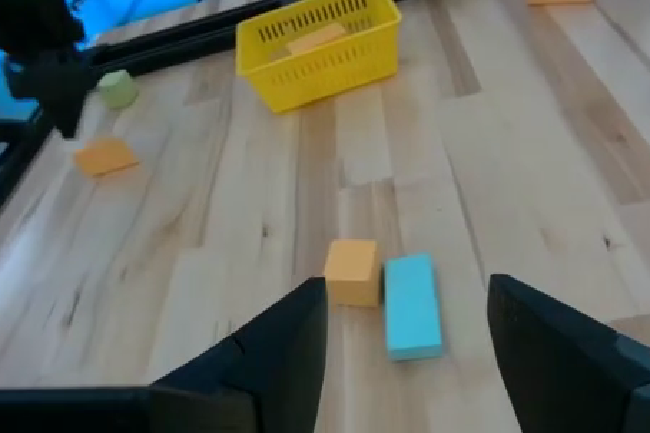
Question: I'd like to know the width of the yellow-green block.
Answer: Around 1.7 inches across.

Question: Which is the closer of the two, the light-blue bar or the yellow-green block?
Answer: The nearer one is the light-blue bar.

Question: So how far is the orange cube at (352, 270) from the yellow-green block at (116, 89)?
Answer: ~16.7 inches

